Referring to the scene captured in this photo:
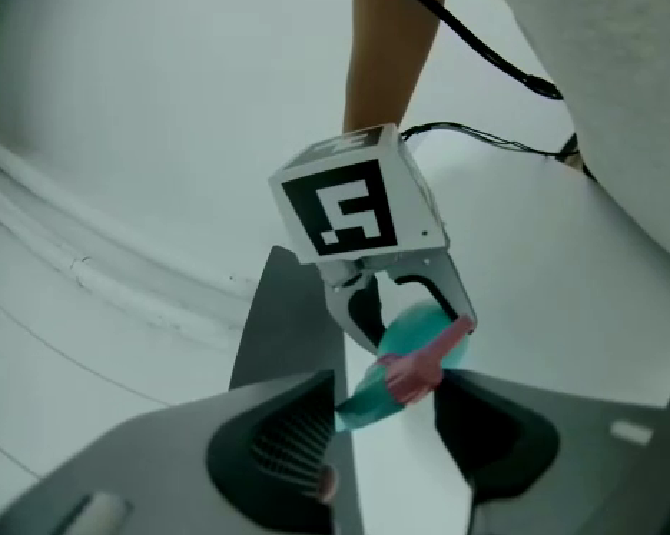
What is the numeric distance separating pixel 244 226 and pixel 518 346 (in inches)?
31.56

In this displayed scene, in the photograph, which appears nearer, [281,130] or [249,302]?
[281,130]

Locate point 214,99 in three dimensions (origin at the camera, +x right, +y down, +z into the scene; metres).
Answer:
(-0.389, -0.501, 0.535)

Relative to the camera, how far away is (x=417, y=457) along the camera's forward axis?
0.253m

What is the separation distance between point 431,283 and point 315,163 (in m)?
0.125

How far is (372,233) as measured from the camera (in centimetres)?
12.5

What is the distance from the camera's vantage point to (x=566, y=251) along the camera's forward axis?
17.9cm

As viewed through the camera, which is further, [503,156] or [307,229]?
[503,156]

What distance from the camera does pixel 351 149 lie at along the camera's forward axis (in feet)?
0.333

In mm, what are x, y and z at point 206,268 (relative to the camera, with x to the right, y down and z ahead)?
(-461, 4, 747)

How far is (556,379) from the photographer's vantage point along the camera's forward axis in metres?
0.144

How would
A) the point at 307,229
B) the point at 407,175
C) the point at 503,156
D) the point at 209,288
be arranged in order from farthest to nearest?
the point at 209,288 → the point at 503,156 → the point at 307,229 → the point at 407,175

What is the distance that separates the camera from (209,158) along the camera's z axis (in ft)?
2.039

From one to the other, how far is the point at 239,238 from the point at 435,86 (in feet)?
2.586

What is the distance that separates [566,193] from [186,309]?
890mm

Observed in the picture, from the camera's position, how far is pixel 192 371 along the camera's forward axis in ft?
1.835

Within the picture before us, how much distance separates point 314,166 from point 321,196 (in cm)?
1.7

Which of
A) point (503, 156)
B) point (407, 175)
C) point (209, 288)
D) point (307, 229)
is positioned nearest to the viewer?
point (407, 175)

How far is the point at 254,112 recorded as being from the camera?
22.21 inches

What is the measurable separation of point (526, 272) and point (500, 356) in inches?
4.74

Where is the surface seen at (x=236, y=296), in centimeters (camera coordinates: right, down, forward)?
(-36.8, 10.9, 79.7)

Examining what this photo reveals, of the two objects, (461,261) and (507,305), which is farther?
(461,261)

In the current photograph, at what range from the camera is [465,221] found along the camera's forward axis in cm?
35.3
